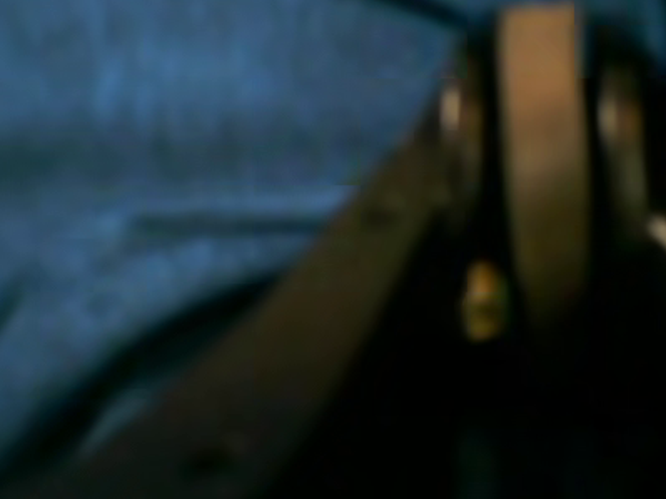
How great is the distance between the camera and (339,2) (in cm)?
13.2

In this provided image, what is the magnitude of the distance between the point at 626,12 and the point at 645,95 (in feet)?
0.087

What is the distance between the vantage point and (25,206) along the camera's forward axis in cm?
15.5

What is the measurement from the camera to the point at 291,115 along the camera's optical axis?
13.3 centimetres

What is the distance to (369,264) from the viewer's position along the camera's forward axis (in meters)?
0.081

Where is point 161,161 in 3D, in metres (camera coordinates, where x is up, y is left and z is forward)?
(0.013, 0.024, 0.143)

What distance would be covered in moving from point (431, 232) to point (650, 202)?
0.071ft

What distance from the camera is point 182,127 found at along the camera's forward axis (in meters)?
0.141

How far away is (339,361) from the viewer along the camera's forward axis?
70 mm

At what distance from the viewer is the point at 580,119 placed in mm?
94

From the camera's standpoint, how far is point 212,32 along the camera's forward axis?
0.459ft

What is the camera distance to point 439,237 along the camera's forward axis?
86 millimetres

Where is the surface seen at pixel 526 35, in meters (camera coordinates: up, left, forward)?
(0.023, -0.021, 0.098)

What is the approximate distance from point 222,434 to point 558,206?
0.045 metres

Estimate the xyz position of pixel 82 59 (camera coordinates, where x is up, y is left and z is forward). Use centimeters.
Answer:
(3.0, 3.7, 15.3)
